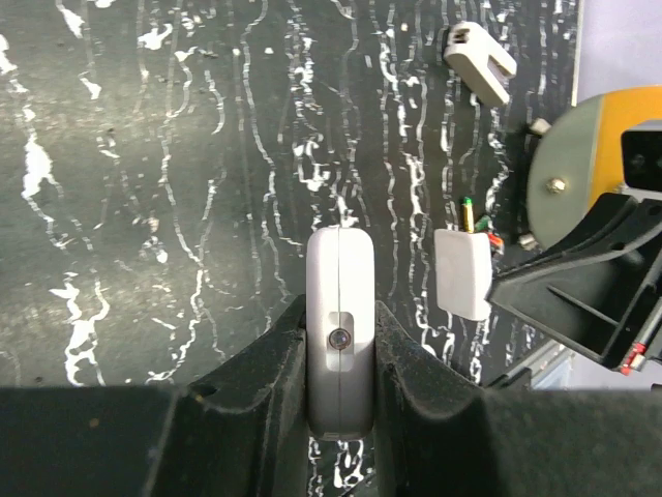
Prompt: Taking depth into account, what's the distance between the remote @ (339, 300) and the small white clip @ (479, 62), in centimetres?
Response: around 42.4 centimetres

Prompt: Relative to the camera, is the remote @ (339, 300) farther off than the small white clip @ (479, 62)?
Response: no

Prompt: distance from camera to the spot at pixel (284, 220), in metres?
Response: around 0.353 metres

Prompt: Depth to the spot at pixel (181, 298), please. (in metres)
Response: around 0.305 metres

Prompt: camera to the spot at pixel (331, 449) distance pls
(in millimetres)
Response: around 427 millimetres

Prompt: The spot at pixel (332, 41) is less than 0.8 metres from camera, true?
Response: yes

